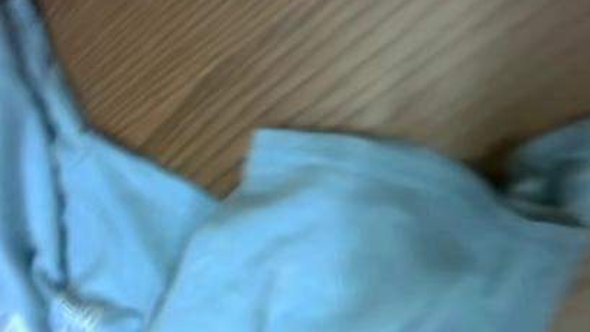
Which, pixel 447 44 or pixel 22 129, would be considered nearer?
pixel 447 44

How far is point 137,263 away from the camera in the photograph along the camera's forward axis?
0.32 m

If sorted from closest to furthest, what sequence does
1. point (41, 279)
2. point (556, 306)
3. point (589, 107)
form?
point (589, 107), point (556, 306), point (41, 279)

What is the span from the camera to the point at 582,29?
20.2 cm

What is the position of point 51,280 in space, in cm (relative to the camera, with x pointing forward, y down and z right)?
(34.7, 8.4, -17.6)

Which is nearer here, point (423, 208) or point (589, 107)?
point (589, 107)

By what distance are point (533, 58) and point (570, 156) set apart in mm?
49

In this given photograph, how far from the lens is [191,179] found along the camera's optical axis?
0.29 m

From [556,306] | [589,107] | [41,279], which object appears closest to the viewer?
[589,107]

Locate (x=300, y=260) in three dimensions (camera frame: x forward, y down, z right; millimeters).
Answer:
(265, 54, 4)

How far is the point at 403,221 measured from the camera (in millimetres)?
247

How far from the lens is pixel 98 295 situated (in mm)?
336

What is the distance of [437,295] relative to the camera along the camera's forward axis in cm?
24.7

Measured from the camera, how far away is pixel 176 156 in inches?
11.40

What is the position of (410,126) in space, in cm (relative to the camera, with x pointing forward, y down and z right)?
(23.7, -2.0, 5.9)

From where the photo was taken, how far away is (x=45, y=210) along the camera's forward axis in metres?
0.33

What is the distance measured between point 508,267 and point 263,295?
0.447 feet

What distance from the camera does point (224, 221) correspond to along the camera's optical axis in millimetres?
273

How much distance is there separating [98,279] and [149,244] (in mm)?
56

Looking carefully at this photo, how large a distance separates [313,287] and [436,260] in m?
0.07

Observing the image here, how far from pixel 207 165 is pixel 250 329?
0.10 meters

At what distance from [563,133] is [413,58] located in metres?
0.08

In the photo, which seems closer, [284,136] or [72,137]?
[284,136]
